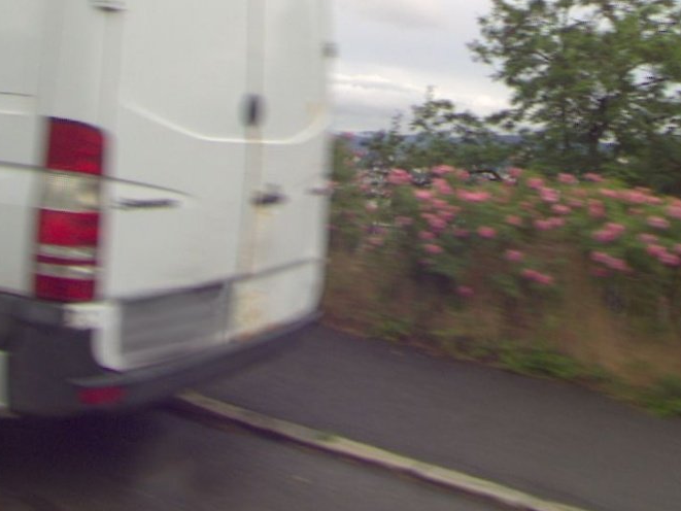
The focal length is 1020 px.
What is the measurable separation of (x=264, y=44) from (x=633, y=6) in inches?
853

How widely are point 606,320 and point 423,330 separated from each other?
3.99 feet

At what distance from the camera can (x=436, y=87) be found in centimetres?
2569

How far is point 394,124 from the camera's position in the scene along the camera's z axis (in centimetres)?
2670

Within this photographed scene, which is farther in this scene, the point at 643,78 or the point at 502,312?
the point at 643,78

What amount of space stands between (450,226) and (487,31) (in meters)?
19.7

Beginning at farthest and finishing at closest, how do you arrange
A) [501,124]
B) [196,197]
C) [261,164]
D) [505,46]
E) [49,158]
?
[505,46]
[501,124]
[261,164]
[196,197]
[49,158]

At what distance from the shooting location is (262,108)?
4170 mm

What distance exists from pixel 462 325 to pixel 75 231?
3847 mm

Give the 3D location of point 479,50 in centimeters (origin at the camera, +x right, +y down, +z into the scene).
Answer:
(382, -540, 2734)

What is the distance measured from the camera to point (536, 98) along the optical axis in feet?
76.2

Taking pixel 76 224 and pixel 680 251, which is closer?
pixel 76 224

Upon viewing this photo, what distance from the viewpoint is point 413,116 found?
25.9 meters

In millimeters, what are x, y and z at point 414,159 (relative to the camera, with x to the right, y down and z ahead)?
(1912, -2375, 25810)

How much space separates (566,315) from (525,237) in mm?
715

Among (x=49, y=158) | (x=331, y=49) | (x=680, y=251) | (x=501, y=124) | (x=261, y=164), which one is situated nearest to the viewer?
(x=49, y=158)

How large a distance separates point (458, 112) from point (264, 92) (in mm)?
22448

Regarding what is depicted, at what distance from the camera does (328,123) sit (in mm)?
4844

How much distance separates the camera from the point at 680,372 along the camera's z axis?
20.3ft

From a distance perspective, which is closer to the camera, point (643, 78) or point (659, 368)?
point (659, 368)

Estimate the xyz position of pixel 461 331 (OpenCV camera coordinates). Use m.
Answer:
(0.78, 0.46, 6.58)

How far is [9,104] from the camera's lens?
3410mm

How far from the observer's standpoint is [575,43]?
73.8 ft
